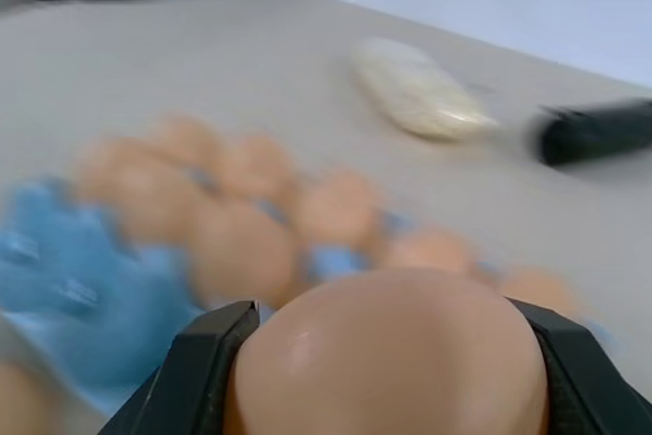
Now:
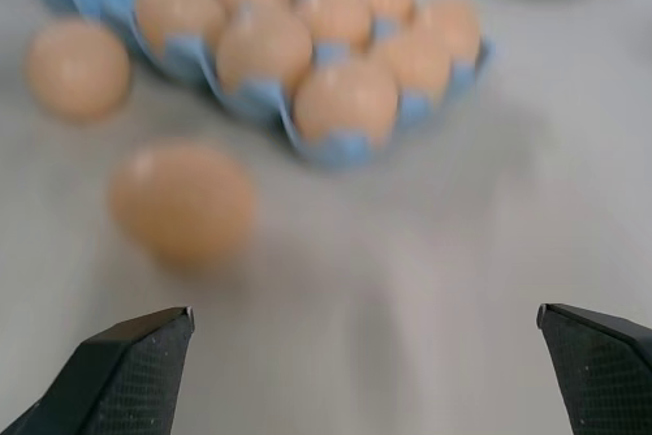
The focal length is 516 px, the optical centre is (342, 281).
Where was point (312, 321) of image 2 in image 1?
out of view
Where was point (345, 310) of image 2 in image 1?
out of view
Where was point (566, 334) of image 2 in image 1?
on the gripper
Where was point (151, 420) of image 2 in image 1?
on the gripper
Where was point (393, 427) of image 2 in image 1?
out of view
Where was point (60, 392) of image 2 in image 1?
on the gripper
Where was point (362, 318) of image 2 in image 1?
out of view
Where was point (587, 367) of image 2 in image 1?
on the gripper
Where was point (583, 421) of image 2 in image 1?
on the gripper
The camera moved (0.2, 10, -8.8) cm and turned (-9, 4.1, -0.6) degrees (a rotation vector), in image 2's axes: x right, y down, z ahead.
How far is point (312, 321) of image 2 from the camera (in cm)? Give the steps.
Match in image 1: out of view, so can't triangulate
Depth by eye ~ 18.9 cm
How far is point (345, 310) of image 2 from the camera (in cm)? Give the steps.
Match in image 1: out of view, so can't triangulate
Depth by eye ~ 19.4 cm
